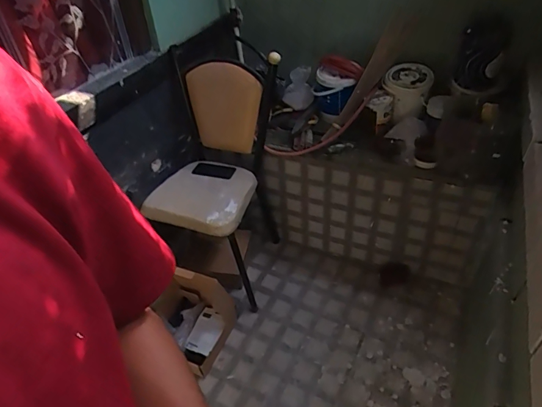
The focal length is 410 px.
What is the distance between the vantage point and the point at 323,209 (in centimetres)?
169.5

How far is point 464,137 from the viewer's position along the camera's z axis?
129.6 cm

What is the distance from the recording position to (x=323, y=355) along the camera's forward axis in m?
1.517

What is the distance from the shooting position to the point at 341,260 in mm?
1828

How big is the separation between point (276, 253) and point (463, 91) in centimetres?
101.3

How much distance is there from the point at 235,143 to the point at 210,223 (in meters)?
0.348

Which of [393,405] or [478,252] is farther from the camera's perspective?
[478,252]

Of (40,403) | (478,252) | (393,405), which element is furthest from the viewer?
(478,252)

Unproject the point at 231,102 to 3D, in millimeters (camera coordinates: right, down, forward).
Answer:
(-141, -356, 1436)

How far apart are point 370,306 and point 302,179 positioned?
0.598 metres

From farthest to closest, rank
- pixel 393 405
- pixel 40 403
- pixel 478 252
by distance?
pixel 478 252
pixel 393 405
pixel 40 403

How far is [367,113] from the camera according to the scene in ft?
4.941

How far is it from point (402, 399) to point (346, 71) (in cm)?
117.5

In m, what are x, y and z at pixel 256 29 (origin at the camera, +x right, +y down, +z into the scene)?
(-0.055, -0.668, 1.566)

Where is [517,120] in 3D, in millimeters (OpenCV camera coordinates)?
(715, -240, 1184)

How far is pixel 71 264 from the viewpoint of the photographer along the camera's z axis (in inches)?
8.67

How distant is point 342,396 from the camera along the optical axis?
4.681ft

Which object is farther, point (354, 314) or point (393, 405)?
point (354, 314)

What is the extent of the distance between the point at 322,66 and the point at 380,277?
896 mm

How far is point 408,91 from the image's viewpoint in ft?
4.836

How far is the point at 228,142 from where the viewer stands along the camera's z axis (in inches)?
60.39

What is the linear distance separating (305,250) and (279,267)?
14.8cm

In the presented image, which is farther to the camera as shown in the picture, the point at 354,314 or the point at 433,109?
the point at 354,314
